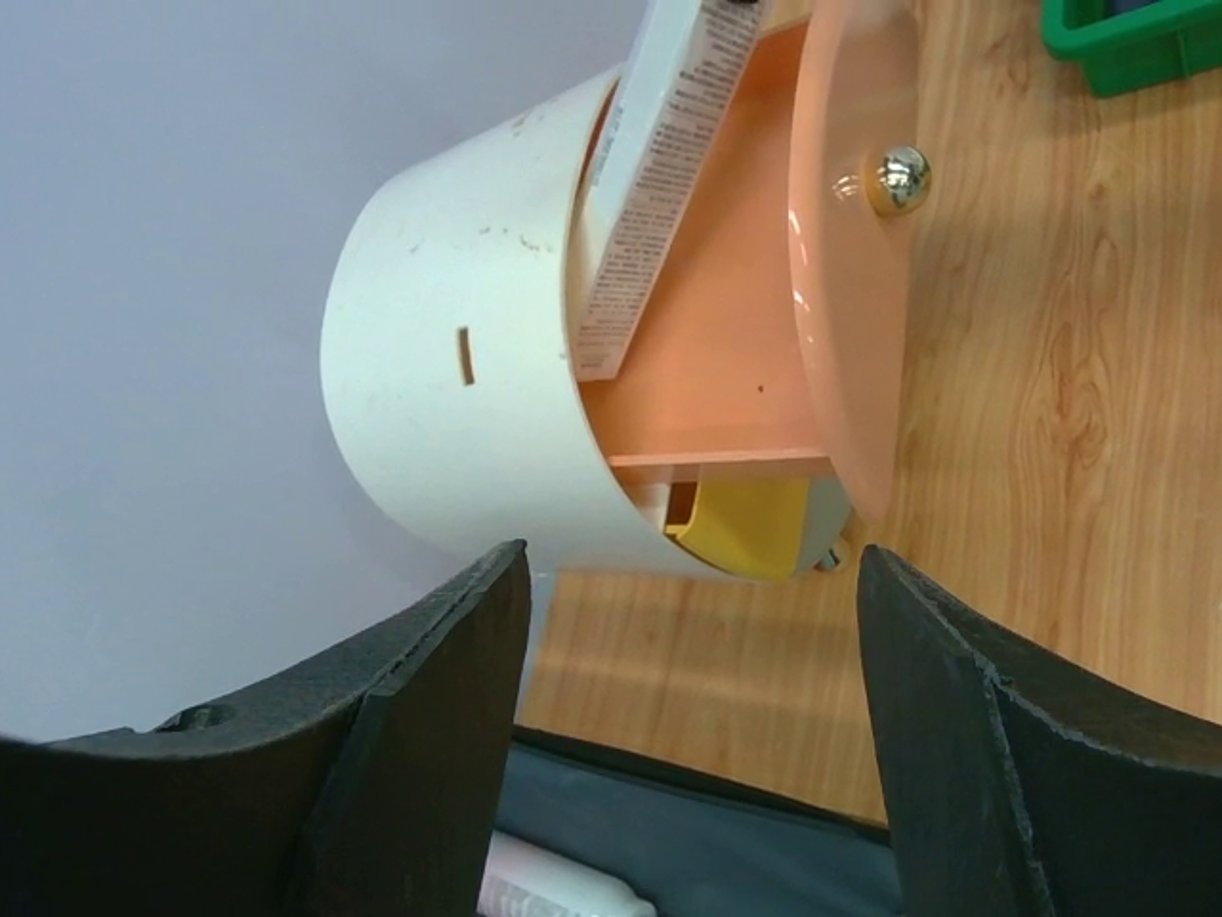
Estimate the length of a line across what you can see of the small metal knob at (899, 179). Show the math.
Actual size ≈ 2.2 cm
Endpoints: (899, 146), (899, 214)
Size in the image = 214 - 146 = 68 px
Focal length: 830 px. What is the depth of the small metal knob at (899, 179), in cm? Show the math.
Depth = focal length × actual size / size in the image = 830 × 2.2 / 68 = 26.9 cm
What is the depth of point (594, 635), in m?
0.56
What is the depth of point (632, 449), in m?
0.34
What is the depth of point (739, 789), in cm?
32.8
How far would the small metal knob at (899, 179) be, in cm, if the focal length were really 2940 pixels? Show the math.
Depth = focal length × actual size / size in the image = 2940 × 2.2 / 68 = 95.1 cm
